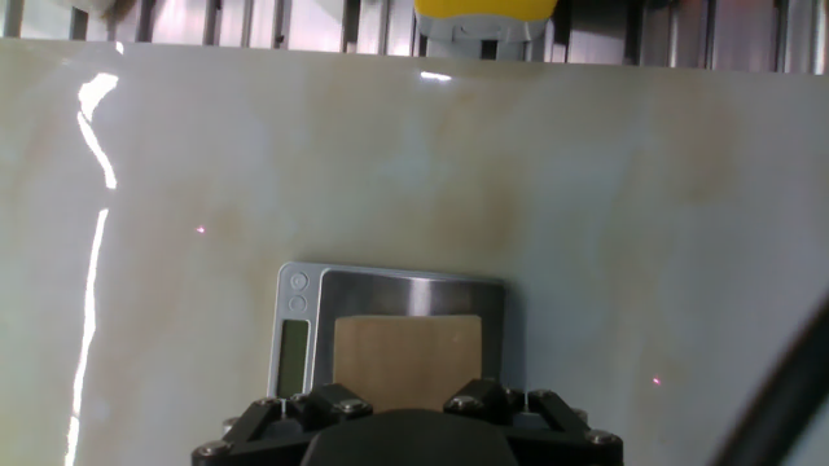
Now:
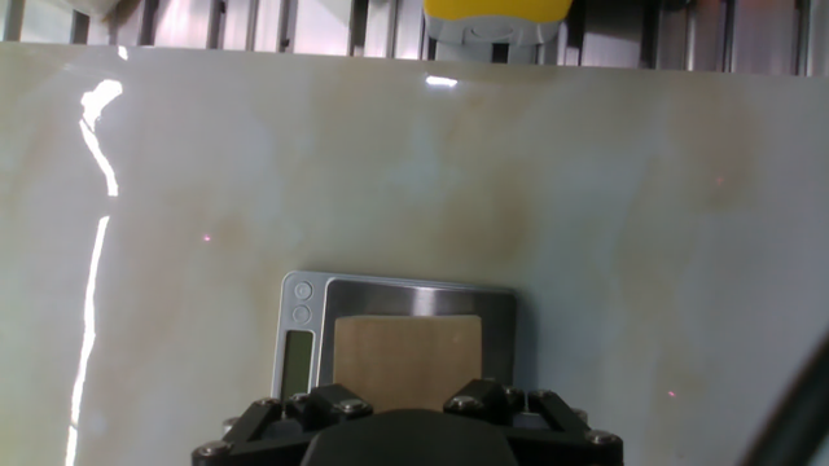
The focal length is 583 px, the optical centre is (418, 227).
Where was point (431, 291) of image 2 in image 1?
[426, 282]
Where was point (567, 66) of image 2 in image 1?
[554, 63]
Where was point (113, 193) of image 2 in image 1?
[111, 186]
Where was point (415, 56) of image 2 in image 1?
[406, 52]
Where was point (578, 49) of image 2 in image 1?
[564, 46]
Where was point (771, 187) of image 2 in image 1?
[750, 180]
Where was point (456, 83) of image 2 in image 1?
[447, 79]
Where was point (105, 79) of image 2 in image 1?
[100, 73]
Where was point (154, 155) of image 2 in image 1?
[152, 150]
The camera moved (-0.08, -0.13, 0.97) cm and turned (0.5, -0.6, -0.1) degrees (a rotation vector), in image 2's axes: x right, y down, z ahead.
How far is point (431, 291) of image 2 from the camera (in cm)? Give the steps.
In image 1: (426, 282)
Lens distortion: small
With the camera's turn undone = (426, 282) rotated by (-0.5, 0.6, 0.1) degrees = (432, 287)
Shift in y = 287 − 291 = -4 px, too small to triangulate
Depth by eye ≈ 30.9 cm
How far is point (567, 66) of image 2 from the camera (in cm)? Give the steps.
In image 1: (554, 63)
Lens distortion: small
With the camera's turn undone = (554, 63) rotated by (-0.5, 0.6, 0.1) degrees = (560, 68)
Shift in x = 560 − 567 = -7 px, too small to triangulate
Depth by eye ≈ 32.3 cm
